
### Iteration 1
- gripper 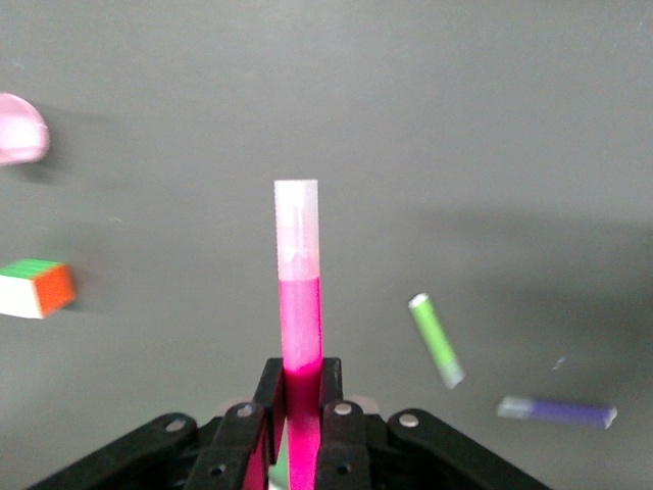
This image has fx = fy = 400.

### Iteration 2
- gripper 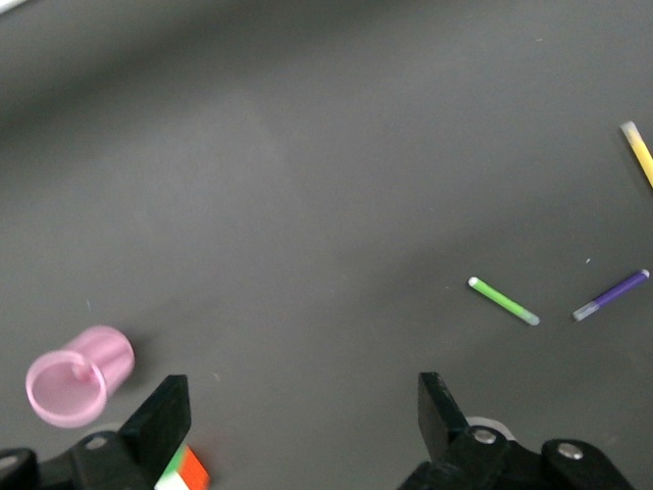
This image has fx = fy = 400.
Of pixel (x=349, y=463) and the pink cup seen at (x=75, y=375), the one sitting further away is pixel (x=349, y=463).
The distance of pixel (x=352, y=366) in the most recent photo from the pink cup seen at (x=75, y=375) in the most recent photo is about 386 mm.
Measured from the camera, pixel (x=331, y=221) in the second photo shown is 574 mm away.
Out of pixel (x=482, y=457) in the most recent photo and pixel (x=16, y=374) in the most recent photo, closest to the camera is pixel (x=482, y=457) in the most recent photo.
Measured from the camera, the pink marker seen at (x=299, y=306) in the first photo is 138 mm away.
